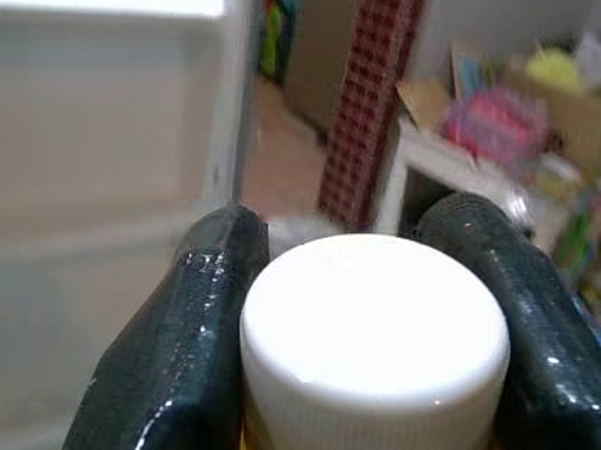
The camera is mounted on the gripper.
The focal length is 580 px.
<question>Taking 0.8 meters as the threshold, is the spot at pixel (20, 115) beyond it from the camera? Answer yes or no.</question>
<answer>No.</answer>
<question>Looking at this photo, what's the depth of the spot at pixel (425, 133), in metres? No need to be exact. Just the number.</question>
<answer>1.42</answer>
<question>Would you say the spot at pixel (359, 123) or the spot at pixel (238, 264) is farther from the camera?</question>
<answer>spot at pixel (359, 123)</answer>
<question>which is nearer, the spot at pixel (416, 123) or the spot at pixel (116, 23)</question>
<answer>spot at pixel (116, 23)</answer>
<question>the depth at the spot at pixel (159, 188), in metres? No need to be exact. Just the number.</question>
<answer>0.56</answer>
